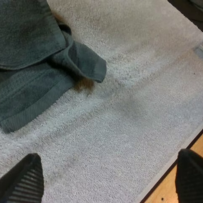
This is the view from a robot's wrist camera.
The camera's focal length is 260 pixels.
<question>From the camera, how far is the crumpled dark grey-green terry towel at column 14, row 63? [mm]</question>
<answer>384 mm from the camera.</answer>
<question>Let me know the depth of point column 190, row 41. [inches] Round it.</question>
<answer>That's 24 in.</answer>
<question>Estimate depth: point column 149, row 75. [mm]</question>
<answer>Point column 149, row 75 sits about 491 mm away.</answer>
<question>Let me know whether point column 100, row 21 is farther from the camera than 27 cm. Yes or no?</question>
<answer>yes</answer>
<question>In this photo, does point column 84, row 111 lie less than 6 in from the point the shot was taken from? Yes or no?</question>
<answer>no</answer>
